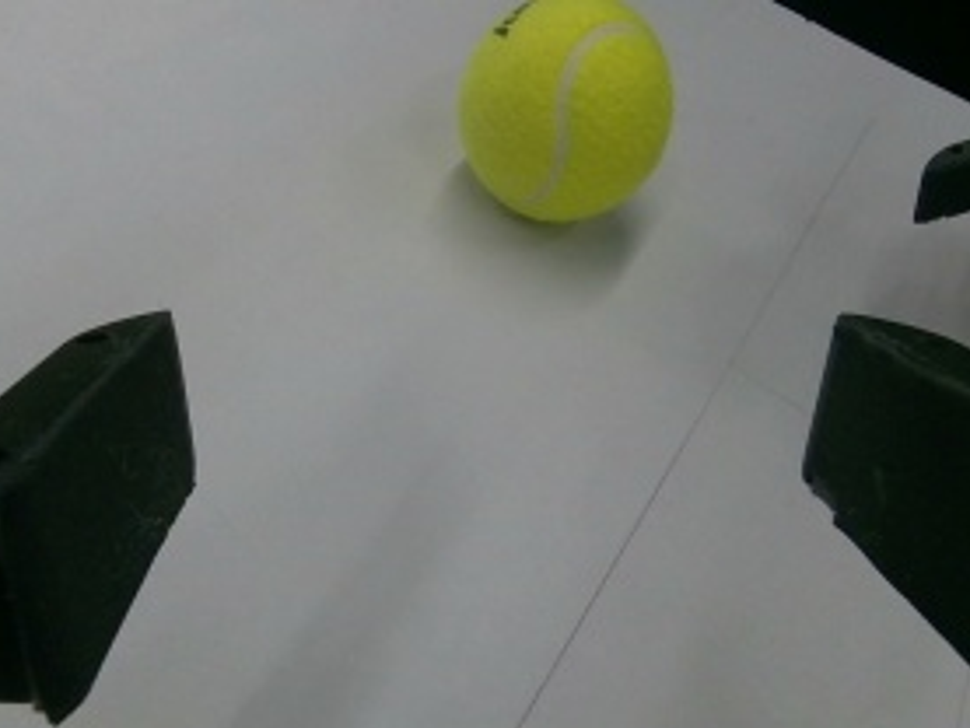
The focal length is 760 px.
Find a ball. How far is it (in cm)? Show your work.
Pixel: (569, 106)
Edges: (460, 112), (674, 112)
Apparent size = 674 - 460 = 214 px
Real size: about 6.3 cm
Distance from the camera = focal length * real size / apparent size = 760 * 6.3 / 214 = 22.4 cm
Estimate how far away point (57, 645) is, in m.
0.074
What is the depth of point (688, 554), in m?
0.199
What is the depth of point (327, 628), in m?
0.168
